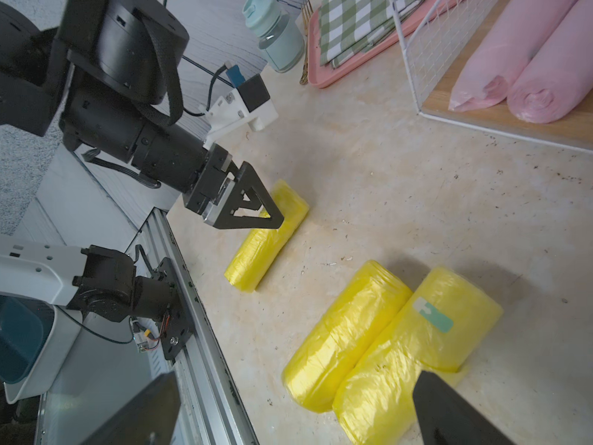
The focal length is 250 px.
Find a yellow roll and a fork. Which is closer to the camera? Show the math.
Yellow roll: pixel (363, 309), depth ≈ 20.8 cm
Fork: pixel (307, 19), depth ≈ 51.0 cm
Depths: 20.8 < 51.0
Answer: yellow roll
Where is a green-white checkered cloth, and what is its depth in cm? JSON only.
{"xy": [348, 19], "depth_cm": 41.3}
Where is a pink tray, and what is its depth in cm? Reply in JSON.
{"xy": [321, 75], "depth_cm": 42.3}
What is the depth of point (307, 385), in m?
0.215
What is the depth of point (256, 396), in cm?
29.5
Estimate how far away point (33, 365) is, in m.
0.572
